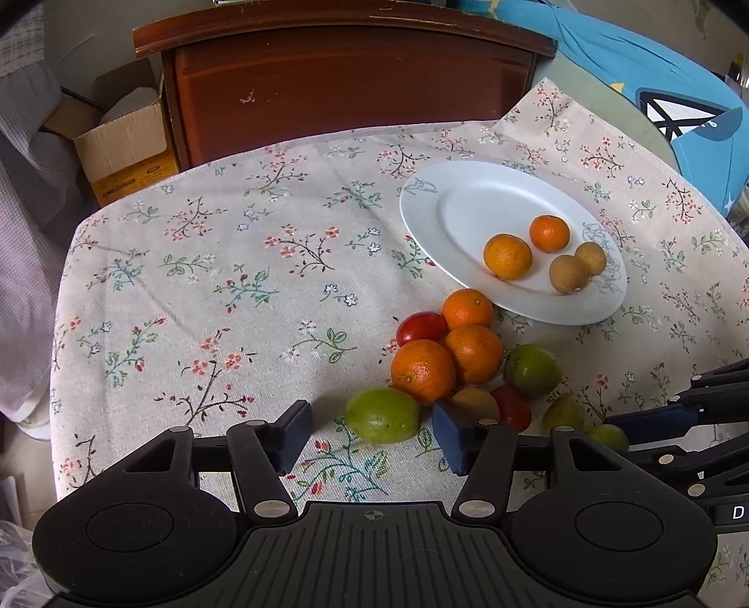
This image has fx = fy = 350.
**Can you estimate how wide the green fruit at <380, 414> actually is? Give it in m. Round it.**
0.03 m

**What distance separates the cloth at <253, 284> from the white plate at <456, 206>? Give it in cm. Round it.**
18 cm

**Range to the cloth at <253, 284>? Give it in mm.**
218 mm

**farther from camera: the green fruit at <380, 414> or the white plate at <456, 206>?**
The white plate

